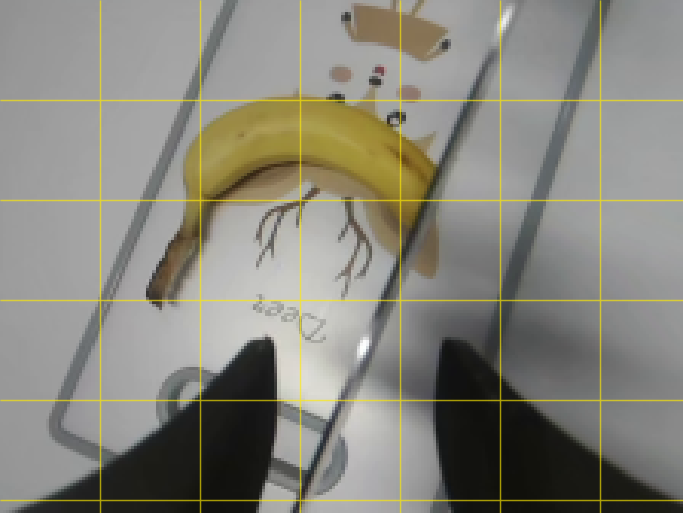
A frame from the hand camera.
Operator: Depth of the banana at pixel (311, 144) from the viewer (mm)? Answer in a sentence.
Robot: In this image, the depth of the banana at pixel (311, 144) is roughly 287 mm.
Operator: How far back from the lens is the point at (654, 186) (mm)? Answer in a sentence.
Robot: Relative to the camera, the point at (654, 186) sits at a depth of 293 mm.
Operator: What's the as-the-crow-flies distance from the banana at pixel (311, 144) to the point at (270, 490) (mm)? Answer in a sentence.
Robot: Between the banana at pixel (311, 144) and the point at (270, 490), the distance is 190 mm.
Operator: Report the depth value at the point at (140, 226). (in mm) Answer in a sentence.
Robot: Looking through the camera, the point at (140, 226) is about 330 mm away.
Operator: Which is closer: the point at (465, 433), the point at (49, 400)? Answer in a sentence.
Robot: Comparing how far the point at (465, 433) and the point at (49, 400) are from the camera, the nearer is the point at (465, 433).
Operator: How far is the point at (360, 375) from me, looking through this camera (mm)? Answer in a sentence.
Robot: From where the picture was taken, the point at (360, 375) is about 301 mm away.
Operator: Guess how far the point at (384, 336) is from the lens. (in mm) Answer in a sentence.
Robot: The depth of the point at (384, 336) is 302 mm.
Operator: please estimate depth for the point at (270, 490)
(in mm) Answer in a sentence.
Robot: The photo places the point at (270, 490) at a depth of 303 mm.
